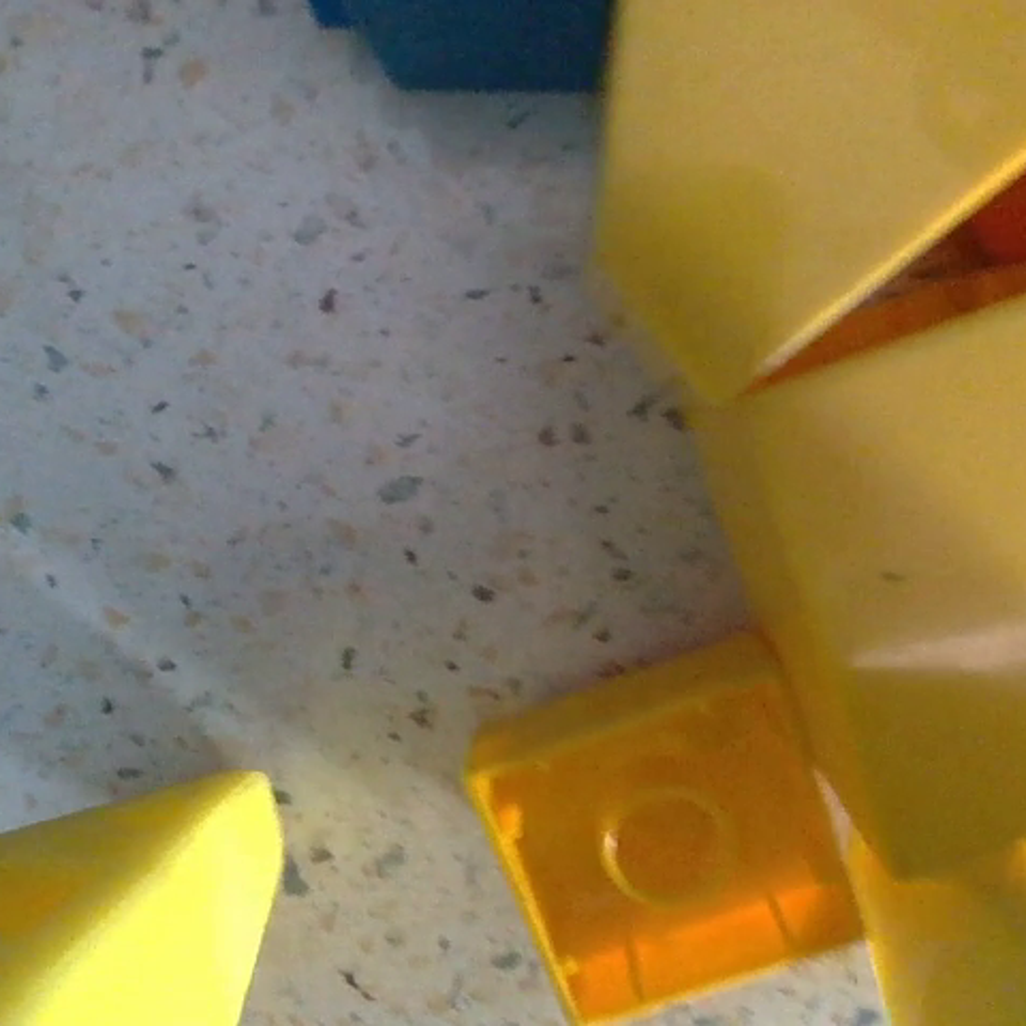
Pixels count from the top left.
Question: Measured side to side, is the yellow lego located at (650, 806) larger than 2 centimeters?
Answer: Yep

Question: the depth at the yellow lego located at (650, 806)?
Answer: 8.0 centimeters

